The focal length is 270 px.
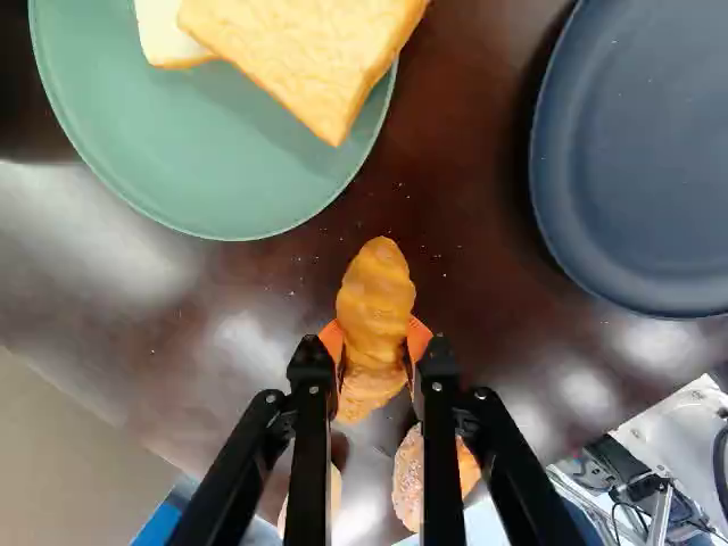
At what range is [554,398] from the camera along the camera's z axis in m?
0.252

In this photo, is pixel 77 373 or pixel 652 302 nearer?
pixel 652 302

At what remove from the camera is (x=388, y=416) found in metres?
0.288

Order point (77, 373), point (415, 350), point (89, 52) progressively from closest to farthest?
point (415, 350) → point (89, 52) → point (77, 373)

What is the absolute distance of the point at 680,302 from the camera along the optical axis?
195 millimetres

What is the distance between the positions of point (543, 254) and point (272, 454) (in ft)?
0.726

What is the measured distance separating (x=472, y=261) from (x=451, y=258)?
0.017 metres

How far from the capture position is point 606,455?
0.667 meters

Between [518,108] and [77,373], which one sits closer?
[518,108]

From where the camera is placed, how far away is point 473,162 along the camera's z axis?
193 millimetres

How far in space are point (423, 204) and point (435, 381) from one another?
0.132 meters

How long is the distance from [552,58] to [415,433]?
30.4 centimetres

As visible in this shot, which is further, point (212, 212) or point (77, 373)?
point (77, 373)

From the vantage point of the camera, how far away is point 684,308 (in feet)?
0.643

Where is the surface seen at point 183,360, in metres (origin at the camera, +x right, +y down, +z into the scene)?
(-0.205, 0.082, 0.289)

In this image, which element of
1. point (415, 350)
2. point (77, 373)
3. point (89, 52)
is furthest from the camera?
point (77, 373)

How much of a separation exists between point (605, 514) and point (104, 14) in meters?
1.068

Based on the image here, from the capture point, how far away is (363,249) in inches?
6.56

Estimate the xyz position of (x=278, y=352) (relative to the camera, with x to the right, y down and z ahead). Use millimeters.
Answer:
(-97, 69, 272)

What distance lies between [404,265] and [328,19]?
0.444 feet

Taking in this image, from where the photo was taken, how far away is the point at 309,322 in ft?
0.838

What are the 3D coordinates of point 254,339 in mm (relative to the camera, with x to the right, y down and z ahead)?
(-120, 56, 270)

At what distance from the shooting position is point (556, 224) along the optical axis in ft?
0.612
